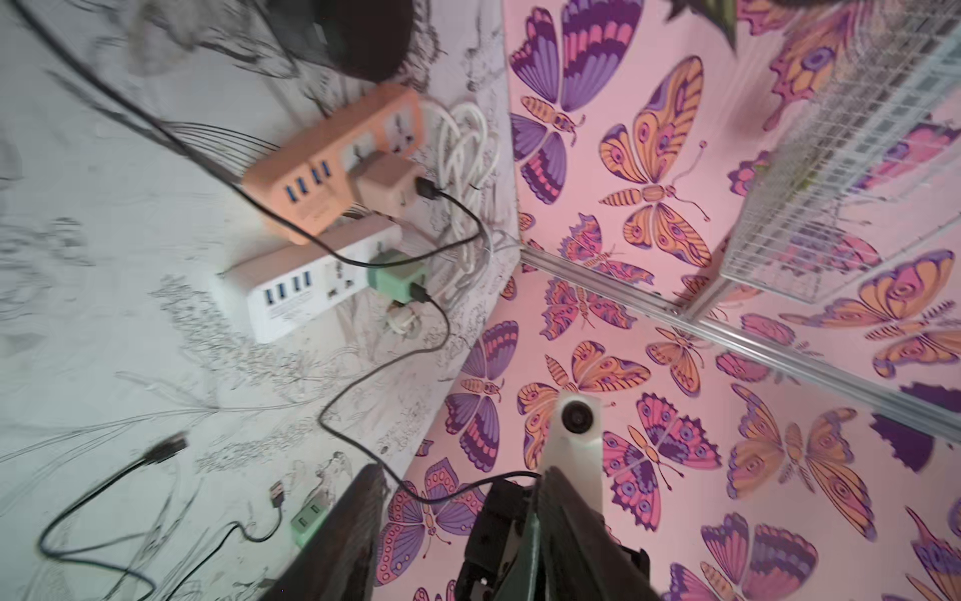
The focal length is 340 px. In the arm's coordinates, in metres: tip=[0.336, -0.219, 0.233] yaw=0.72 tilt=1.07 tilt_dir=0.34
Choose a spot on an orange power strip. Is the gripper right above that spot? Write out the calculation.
Orange power strip: at (333, 162)
Spot straight below the gripper: (98, 232)
Error right in the picture ≈ 0.128 m
Error up in the picture ≈ -0.009 m (measured in the arm's xy plane; from this camera angle, the point appears above the landing spot)
Picture right, in the arm's axes = (cos(yaw), sin(yaw)) = (cos(0.72), sin(0.72)) = (0.752, 0.659)
Picture up, in the arm's axes = (-sin(yaw), cos(yaw)) = (-0.659, 0.752)
Move = error right × picture right + error up × picture up = 0.128 × (0.752, 0.659) + (-0.009) × (-0.659, 0.752) = (0.102, 0.078) m
Target = tip + move = (0.336, -0.219) + (0.102, 0.078) = (0.438, -0.141) m
Length of the move = √(0.102² + 0.078²) = 0.128 m
Lined up (within 0.02 m)? 0.128 ≥ 0.02, so no
